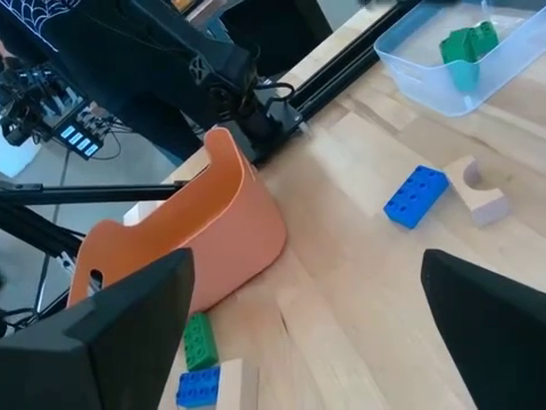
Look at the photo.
> In the photo, is the blue block @ 410,204 further right or further left than the green block @ 200,345?
right
> Check this for me: is the blue block @ 410,204 narrower than 9 centimeters? Reply YES or NO.
YES.
